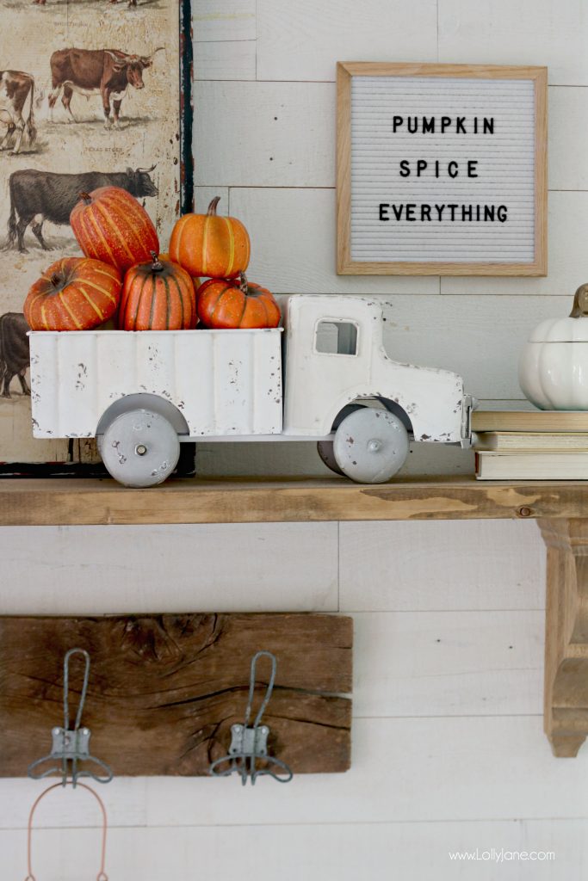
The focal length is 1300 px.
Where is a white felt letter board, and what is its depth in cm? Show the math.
Position in the image: (441, 169)
Opposite edges: (367, 62), (520, 275)
Size in pixels = √((520 - 367)² + (275 - 62)²) = 262 px
True size ≈ 32.0 cm
Distance from the camera = focal length × true size / size in pixels = 1300 × 32.0 / 262 = 158.8 cm
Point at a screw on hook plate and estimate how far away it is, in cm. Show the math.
Position in the image: (252, 739)
Opposite edges: (244, 785), (264, 653)
Size in pixels = √((264 - 244)² + (785 - 653)²) = 134 px
True size ≈ 16.2 cm
Distance from the camera = focal length × true size / size in pixels = 1300 × 16.2 / 134 = 157.2 cm
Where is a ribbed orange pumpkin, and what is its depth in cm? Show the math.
Position in the image: (73, 295)
Opposite edges: (25, 314), (120, 278)
Size in pixels = √((120 - 25)² + (314 - 278)²) = 102 px
True size ≈ 10.7 cm
Distance from the camera = focal length × true size / size in pixels = 1300 × 10.7 / 102 = 136.4 cm
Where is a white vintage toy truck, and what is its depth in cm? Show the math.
Position in the image: (245, 393)
Opposite edges: (34, 390), (471, 400)
Size in pixels = √((471 - 34)² + (400 - 390)²) = 437 px
True size ≈ 46.3 cm
Distance from the camera = focal length × true size / size in pixels = 1300 × 46.3 / 437 = 137.7 cm
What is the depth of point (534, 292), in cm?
160.9
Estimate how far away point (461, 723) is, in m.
1.62
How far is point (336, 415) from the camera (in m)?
1.40
